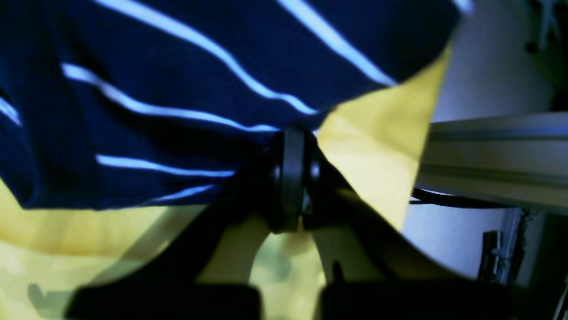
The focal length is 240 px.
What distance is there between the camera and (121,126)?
0.341ft

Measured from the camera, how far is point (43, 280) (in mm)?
101

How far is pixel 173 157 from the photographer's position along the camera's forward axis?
11.1 cm

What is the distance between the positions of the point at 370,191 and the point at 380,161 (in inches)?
0.78

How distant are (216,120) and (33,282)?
104 mm

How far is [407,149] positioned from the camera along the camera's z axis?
155 millimetres

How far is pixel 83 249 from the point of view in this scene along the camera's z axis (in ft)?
0.34

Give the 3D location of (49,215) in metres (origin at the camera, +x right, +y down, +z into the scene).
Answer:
(-0.101, 0.022, 0.100)

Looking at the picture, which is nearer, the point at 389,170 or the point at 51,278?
the point at 51,278

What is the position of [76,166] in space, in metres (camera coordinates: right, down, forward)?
(-0.088, 0.002, 0.099)

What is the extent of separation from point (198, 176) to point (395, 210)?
121 millimetres

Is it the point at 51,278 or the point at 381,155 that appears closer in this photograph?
the point at 51,278

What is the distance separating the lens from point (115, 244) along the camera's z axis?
108 mm

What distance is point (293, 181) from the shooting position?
0.10 meters

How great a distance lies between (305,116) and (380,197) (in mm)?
70

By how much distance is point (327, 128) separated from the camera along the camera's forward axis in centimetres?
13.5

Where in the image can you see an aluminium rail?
(497, 155)

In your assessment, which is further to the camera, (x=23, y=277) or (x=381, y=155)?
(x=381, y=155)
